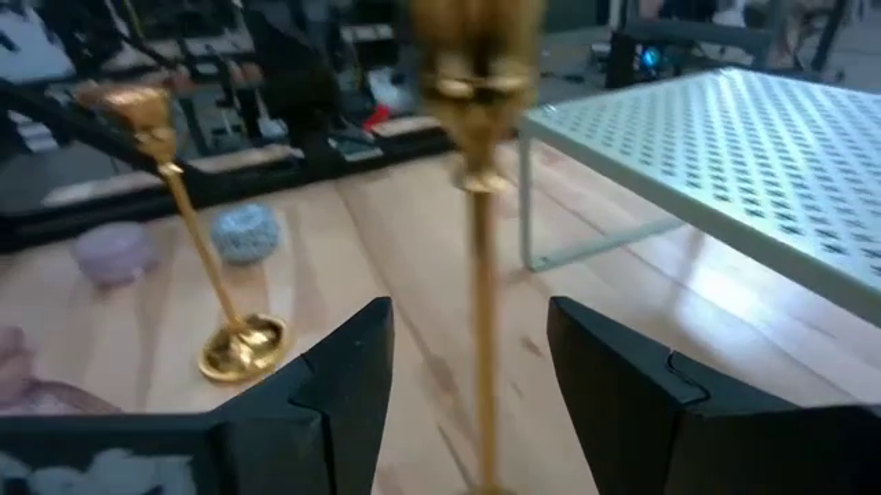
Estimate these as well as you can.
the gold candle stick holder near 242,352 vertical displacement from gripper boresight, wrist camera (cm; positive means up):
-12.8
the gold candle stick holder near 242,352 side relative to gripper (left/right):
left
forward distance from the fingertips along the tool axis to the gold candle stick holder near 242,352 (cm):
17.5
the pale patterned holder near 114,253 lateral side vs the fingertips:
left
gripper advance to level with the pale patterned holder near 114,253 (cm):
28.1
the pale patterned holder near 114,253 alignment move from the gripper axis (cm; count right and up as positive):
[-30.8, -9.4]
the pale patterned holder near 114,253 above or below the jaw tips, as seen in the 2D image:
above
